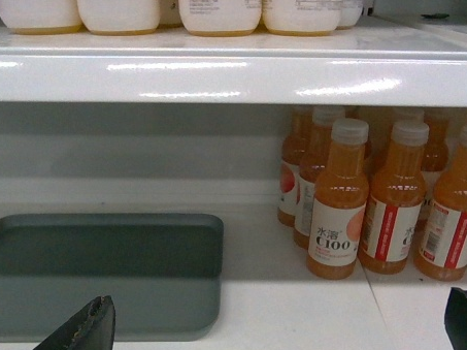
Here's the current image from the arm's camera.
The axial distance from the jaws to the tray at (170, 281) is 324 mm.
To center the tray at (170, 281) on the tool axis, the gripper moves 101 mm left and 257 mm down.
